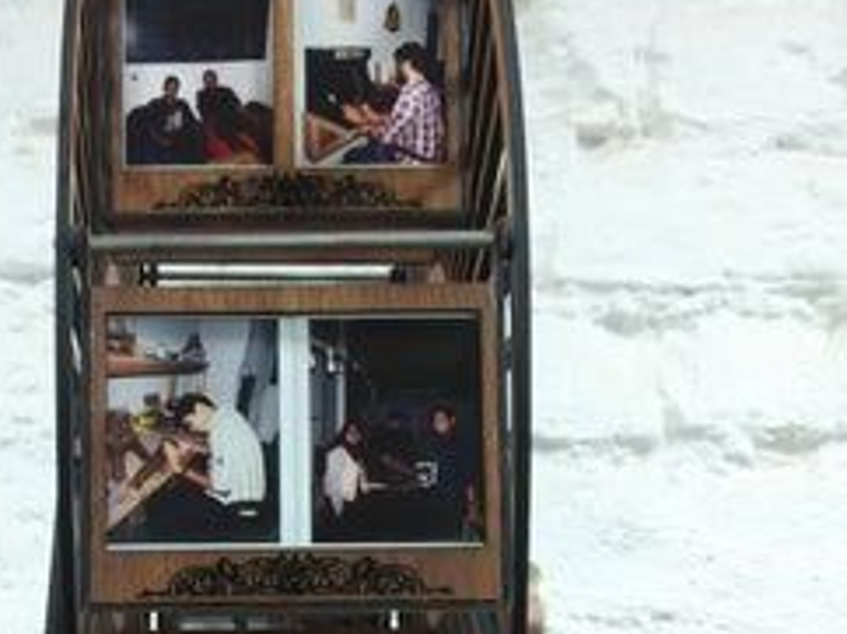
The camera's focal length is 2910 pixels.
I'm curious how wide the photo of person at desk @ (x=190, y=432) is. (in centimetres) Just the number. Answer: 4.7
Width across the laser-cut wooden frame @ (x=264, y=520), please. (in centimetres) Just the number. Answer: 11.3
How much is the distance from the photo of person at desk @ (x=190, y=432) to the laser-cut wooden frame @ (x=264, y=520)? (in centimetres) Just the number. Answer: 3.2
